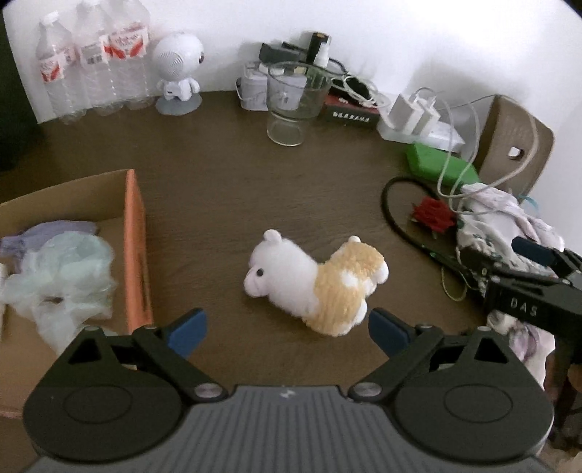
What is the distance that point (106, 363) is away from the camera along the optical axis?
0.061m

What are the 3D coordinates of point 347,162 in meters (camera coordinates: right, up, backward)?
(0.088, 0.123, -0.392)

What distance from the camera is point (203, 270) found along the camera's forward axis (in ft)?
0.892

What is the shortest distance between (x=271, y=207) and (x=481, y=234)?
0.953 feet

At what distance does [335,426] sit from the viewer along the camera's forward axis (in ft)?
0.154

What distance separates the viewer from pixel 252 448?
0.134ft

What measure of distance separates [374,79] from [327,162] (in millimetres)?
264

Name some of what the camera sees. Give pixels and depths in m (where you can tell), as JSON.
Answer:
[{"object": "plush alpaca", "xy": [317, 286], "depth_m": 0.227}, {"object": "tabletop", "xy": [226, 197], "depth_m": 0.322}, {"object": "cardboard box", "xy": [136, 247]}]

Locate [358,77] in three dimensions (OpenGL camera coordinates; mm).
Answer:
(136, 325, -447)

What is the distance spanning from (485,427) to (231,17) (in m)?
0.504

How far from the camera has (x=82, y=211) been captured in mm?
243

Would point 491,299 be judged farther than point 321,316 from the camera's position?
No

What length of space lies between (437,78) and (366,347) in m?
0.583

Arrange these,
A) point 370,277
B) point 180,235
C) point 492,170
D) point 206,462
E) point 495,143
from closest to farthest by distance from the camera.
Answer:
point 206,462
point 370,277
point 180,235
point 495,143
point 492,170

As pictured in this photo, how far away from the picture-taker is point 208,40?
1.119 ft

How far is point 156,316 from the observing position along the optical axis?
0.238 m

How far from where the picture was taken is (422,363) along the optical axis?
0.235 ft

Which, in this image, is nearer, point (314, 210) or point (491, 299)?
point (491, 299)
